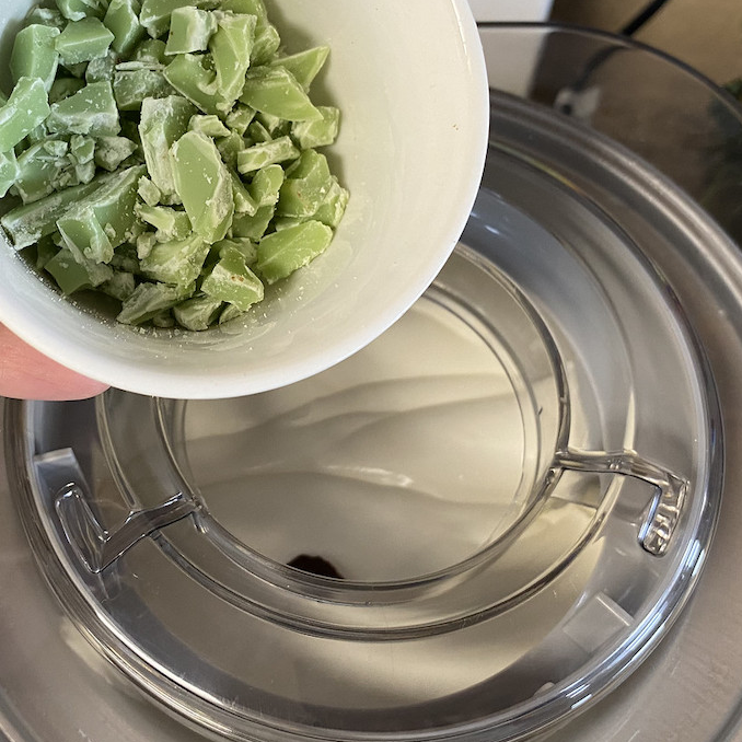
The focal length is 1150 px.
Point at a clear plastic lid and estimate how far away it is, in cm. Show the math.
Position in the image: (396, 517)
Opposite edges: (70, 612), (711, 422)
Span in pixels = √((711 - 70)² + (612 - 422)²) = 669 px
Actual span ≈ 18.0 cm
Depth = focal length × actual span / span in pixels = 1150 × 18.0 / 669 = 30.9 cm
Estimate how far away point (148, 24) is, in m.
0.279
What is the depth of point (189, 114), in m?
0.278
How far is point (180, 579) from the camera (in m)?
0.297
